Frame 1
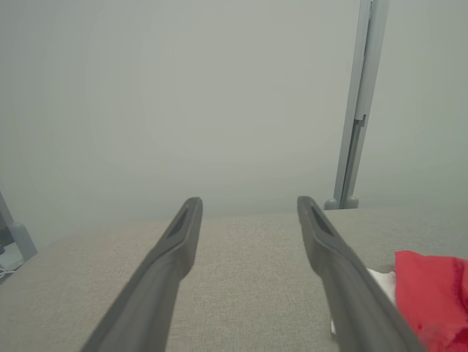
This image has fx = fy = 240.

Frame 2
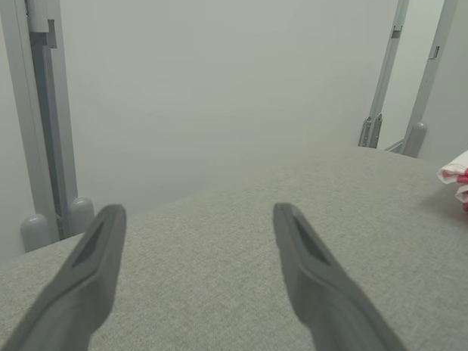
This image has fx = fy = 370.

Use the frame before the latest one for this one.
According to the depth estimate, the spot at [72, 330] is 25 centimeters from the camera.
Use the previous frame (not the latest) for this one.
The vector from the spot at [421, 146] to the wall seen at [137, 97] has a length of 83 centimeters.
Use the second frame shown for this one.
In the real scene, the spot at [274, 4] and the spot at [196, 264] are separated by 64 centimeters, point to point.
